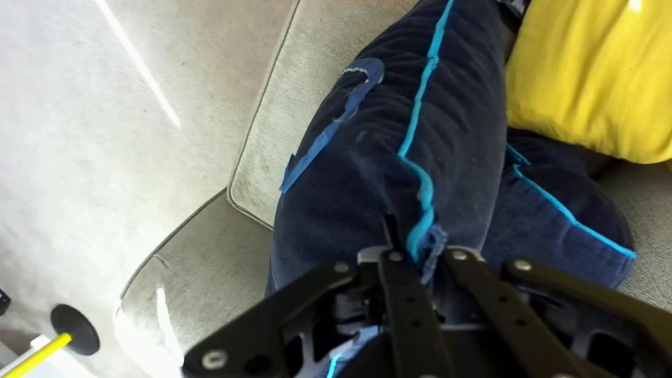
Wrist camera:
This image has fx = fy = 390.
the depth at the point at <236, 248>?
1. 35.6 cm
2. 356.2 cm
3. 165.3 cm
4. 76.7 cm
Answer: 4
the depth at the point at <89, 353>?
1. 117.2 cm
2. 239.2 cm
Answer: 2
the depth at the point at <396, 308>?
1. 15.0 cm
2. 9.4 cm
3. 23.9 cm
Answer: 2
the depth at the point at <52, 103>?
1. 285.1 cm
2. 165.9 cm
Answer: 2
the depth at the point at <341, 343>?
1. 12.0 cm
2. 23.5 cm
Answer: 1
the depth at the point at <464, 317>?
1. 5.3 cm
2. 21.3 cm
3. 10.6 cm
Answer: 3
